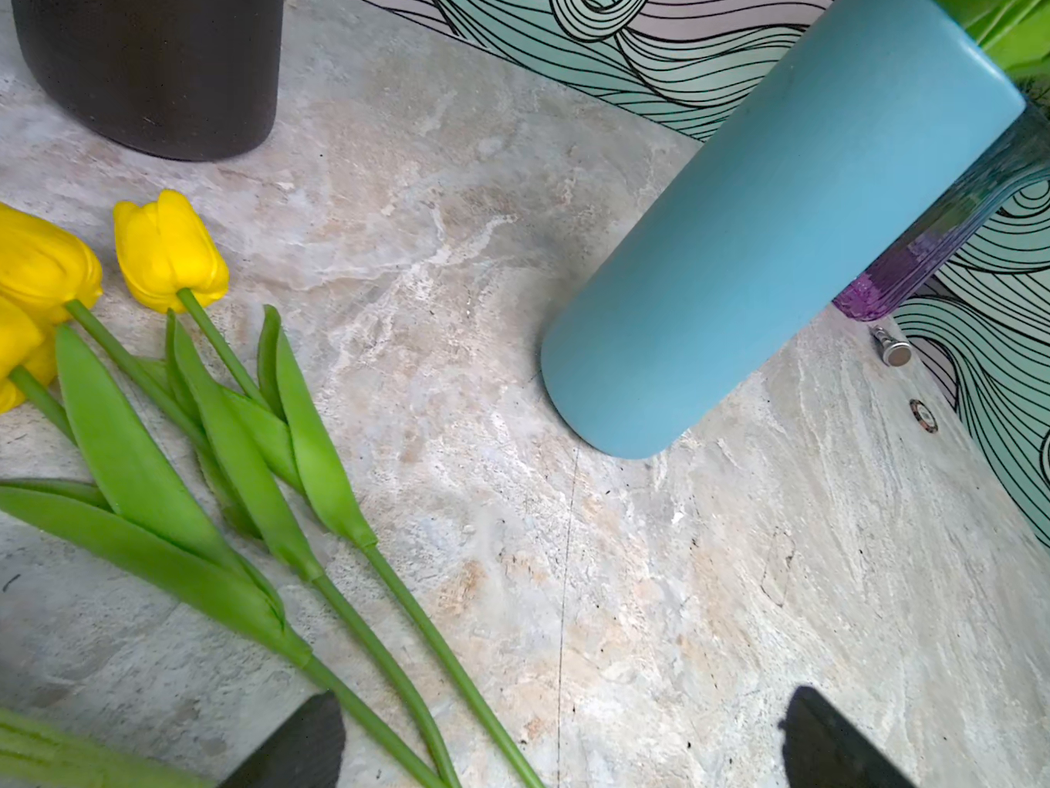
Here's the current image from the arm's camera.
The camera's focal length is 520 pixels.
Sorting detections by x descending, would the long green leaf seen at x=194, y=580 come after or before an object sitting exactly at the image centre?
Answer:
After.
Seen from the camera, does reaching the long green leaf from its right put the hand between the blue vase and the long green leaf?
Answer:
Yes.
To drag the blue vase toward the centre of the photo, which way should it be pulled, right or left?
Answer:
Left.
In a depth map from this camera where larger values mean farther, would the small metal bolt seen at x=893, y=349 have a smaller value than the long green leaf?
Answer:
No.
